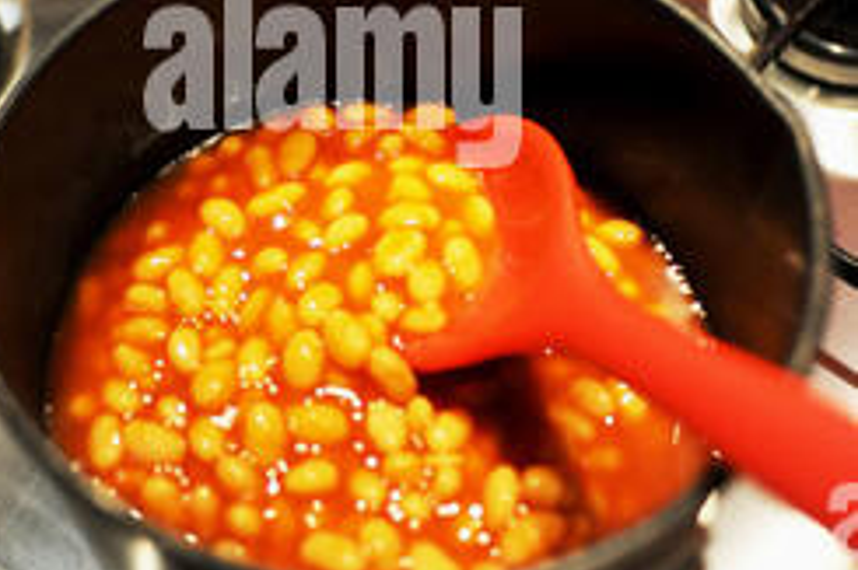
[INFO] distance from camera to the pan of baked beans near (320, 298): 17.5 in.
